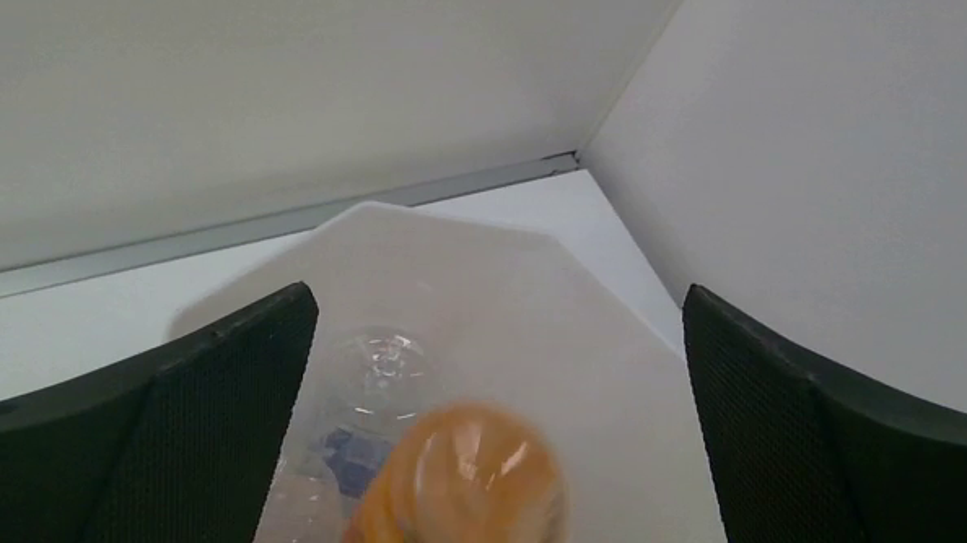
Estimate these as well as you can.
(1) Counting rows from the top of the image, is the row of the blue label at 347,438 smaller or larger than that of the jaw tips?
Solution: larger
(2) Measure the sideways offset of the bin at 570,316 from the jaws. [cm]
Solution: right by 2.9 cm
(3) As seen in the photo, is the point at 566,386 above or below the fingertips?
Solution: below
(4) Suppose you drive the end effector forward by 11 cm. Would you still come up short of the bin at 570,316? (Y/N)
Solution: N
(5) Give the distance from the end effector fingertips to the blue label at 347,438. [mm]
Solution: roughly 245 mm
